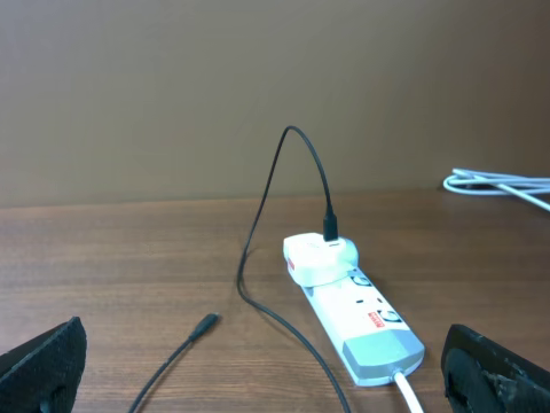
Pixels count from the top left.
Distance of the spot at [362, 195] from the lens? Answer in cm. Approx. 62.6cm
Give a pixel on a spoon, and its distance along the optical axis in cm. The camera can't see the spoon from here.
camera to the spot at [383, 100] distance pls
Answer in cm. Approx. 57.5cm
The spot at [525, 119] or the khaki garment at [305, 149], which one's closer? I can't see the khaki garment here.
